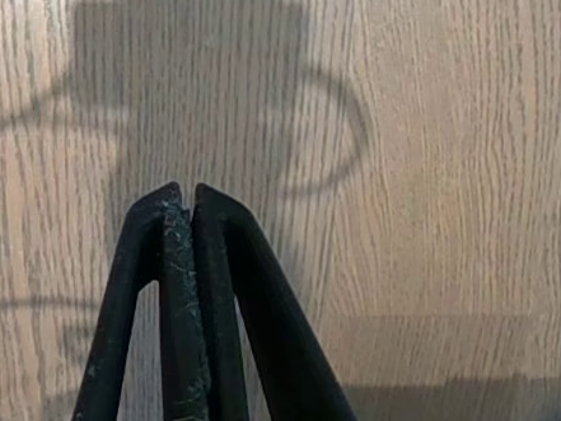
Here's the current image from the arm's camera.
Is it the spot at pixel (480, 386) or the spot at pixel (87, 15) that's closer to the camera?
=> The spot at pixel (87, 15)
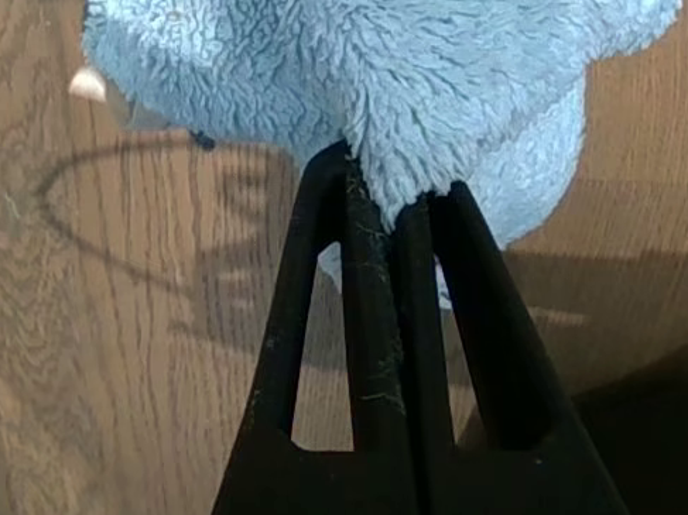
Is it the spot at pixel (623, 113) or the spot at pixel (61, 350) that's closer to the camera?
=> The spot at pixel (623, 113)
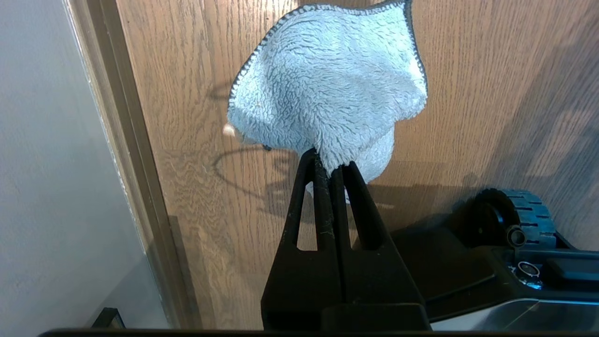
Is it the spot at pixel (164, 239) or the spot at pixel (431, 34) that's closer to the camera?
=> The spot at pixel (431, 34)
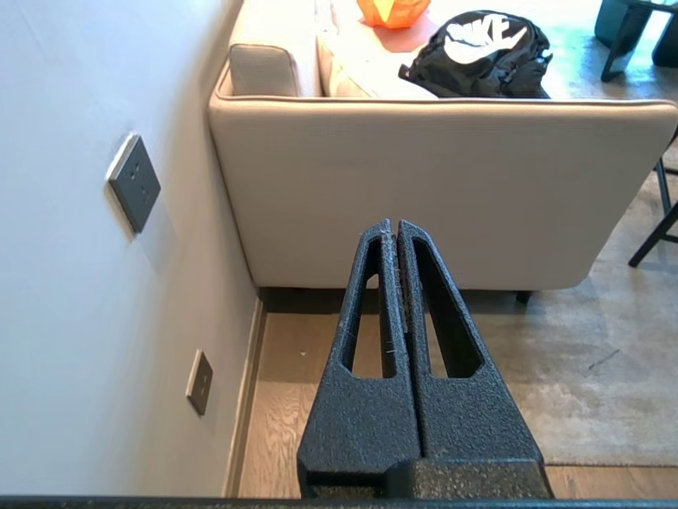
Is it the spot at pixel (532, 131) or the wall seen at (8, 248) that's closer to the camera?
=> The wall seen at (8, 248)
